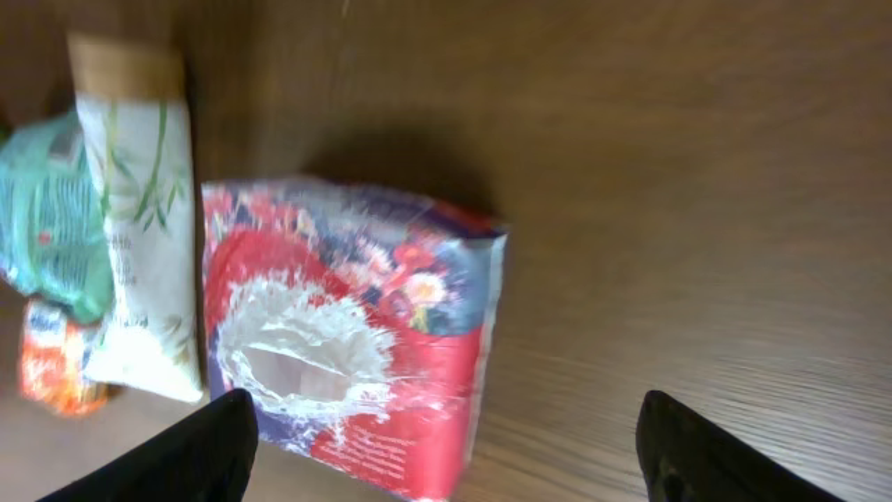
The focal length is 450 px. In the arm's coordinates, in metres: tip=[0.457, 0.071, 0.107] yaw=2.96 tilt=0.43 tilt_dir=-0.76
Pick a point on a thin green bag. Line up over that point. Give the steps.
Thin green bag: pixel (53, 250)
Spot straight below the gripper: (539, 277)
Offset right in the picture ≈ -0.259 m
Offset up in the picture ≈ 0.002 m
Picture right, in the arm's axes = (cos(yaw), sin(yaw)) = (cos(2.96), sin(2.96)) = (-0.984, 0.181)
Picture up, in the arm's axes = (-sin(yaw), cos(yaw)) = (-0.181, -0.984)
Move = offset right · picture right + offset up · picture up = -0.259 · (-0.984, 0.181) + 0.002 · (-0.181, -0.984) = (0.254, -0.049) m
New position = tip + move = (0.457, 0.071) + (0.254, -0.049) = (0.711, 0.022) m
Distance to move = √(0.254² + (-0.049)²) = 0.259 m
Lined up before moving (within 0.02 m)? 0.259 ≥ 0.02, so no
